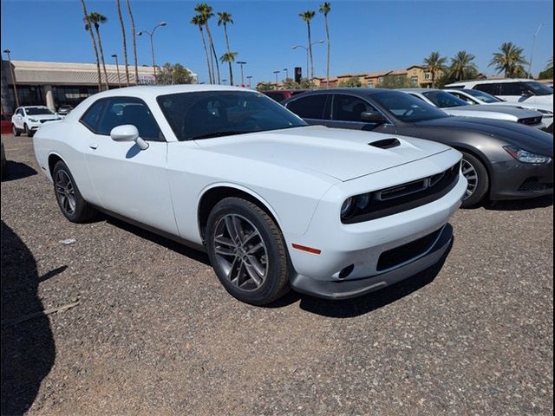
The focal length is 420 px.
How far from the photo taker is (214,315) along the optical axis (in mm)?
2957

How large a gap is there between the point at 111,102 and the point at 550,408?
4268 mm

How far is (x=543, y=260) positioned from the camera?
11.9 ft

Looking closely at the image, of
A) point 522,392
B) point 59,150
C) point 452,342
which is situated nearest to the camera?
point 522,392

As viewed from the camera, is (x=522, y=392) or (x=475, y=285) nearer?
(x=522, y=392)

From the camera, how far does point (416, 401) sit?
210cm

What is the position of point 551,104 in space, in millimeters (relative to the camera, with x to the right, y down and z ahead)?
(7154, -2710, 11039)

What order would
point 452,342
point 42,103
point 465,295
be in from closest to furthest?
point 452,342
point 465,295
point 42,103

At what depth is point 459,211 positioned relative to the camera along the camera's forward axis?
197 inches

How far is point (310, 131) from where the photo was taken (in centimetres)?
378

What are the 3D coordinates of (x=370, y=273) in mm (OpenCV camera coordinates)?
(578, 406, 2617)

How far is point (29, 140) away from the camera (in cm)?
1872

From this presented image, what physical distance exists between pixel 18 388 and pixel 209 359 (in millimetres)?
1032

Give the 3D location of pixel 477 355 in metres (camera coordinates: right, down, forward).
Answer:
(1.15, 0.85, 2.42)

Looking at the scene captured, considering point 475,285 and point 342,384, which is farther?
point 475,285

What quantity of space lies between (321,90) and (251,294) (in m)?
4.43

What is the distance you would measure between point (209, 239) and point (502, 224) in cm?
322

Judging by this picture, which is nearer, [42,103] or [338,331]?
[338,331]

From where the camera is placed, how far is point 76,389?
90.6 inches

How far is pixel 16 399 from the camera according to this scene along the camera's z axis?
2225 millimetres

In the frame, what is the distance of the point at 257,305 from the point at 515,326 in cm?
169

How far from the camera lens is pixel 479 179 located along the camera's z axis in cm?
490

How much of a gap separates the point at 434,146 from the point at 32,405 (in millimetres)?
3190
